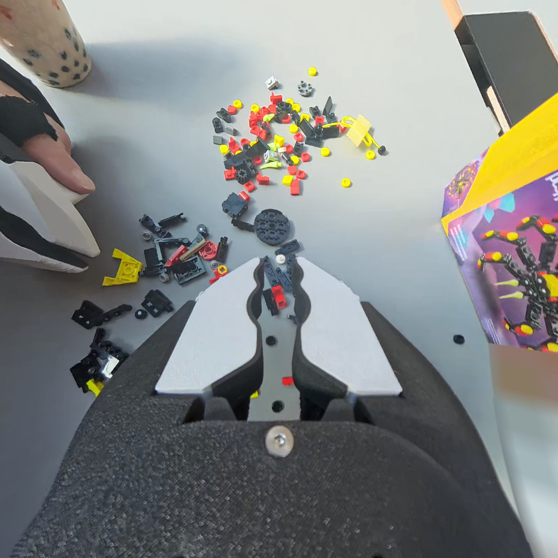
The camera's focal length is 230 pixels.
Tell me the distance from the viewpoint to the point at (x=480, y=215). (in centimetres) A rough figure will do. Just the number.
18
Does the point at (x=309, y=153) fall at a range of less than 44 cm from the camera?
Yes.
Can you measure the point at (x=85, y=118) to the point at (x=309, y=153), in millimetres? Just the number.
215
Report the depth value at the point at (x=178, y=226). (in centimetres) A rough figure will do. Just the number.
20
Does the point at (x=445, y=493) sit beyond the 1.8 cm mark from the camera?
Yes.
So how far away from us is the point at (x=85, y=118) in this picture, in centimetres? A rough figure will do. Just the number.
22
